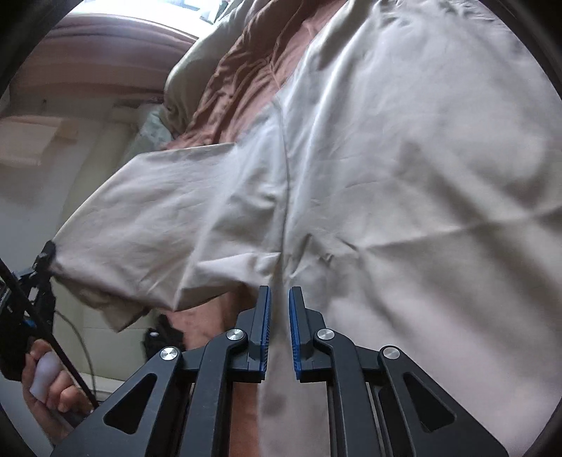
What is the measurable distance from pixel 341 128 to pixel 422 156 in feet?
0.282

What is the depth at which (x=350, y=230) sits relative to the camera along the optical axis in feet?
0.554

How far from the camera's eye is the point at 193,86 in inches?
24.98

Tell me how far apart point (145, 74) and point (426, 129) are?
1478 millimetres

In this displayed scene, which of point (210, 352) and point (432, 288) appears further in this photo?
point (432, 288)

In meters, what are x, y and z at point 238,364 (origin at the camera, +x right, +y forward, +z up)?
(-0.016, 0.072, -0.048)

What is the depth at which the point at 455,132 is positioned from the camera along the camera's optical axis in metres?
0.099

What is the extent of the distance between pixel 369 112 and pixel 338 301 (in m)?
0.163

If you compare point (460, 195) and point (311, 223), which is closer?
point (460, 195)

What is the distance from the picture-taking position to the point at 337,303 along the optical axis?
165mm

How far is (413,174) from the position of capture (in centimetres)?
13.1

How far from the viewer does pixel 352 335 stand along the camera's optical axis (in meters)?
0.145

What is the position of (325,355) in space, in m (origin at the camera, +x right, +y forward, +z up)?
(0.017, 0.077, -0.047)

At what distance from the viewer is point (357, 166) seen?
168 millimetres

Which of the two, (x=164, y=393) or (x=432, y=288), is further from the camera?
(x=432, y=288)

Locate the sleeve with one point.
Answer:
(168, 225)

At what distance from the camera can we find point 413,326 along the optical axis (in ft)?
0.368

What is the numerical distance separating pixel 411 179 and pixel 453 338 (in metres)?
0.109
